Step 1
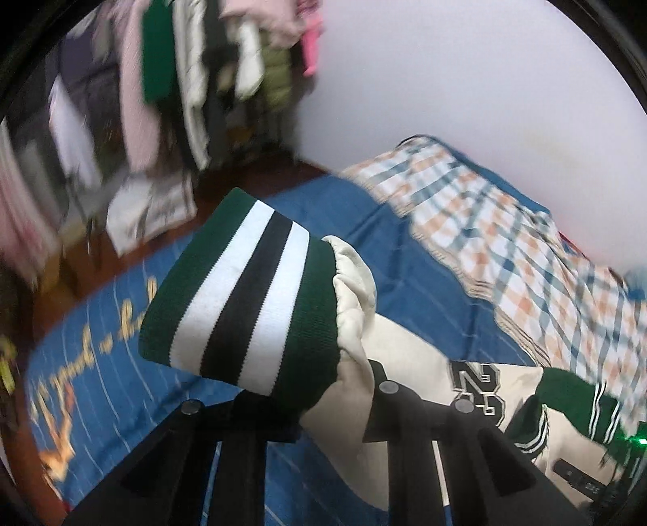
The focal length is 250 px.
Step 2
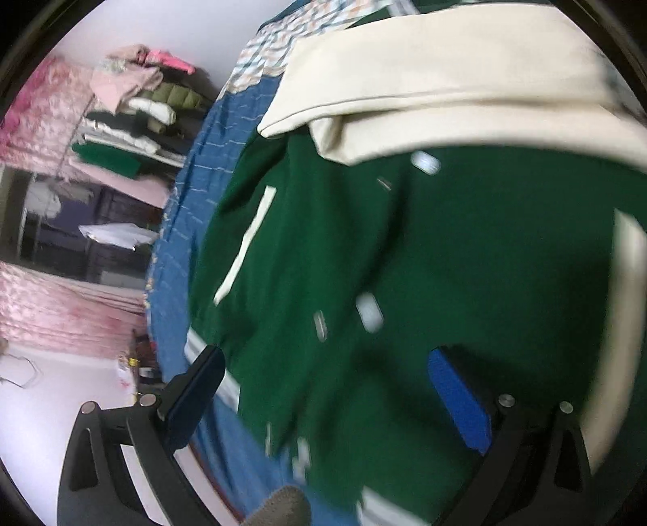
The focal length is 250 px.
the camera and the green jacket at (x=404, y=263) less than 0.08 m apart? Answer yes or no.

no

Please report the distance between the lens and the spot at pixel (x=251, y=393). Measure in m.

0.230 m

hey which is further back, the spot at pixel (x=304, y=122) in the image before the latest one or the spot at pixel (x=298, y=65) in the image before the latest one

the spot at pixel (x=304, y=122) in the image before the latest one

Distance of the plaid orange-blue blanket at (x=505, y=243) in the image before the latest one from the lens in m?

0.523 m

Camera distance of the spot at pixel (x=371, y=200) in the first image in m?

0.514 m

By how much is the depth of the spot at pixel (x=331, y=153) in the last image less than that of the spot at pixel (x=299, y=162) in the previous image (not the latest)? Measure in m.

1.281 m

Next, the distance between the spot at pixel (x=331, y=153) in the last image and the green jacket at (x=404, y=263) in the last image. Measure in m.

0.138 m

